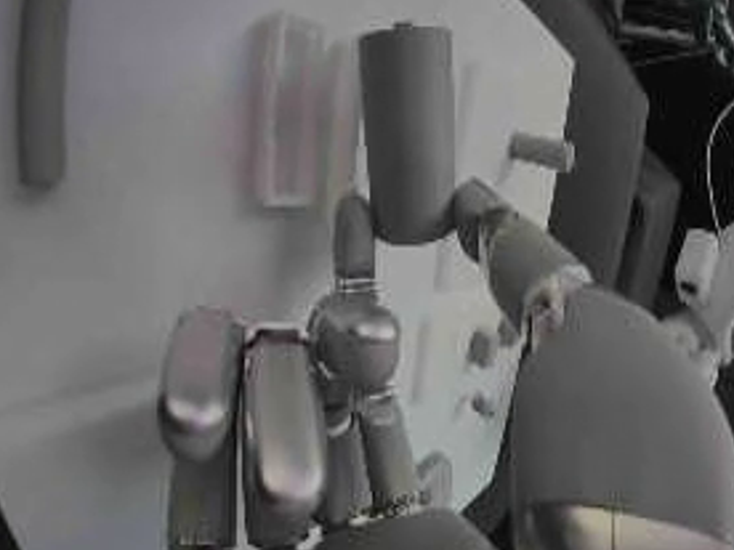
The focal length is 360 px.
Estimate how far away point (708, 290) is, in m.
0.26
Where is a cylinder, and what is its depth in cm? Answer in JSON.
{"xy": [408, 94], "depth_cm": 10.8}
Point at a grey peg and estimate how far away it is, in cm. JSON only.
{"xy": [546, 152], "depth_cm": 21.3}
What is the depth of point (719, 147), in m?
1.93
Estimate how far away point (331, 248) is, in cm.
15.7
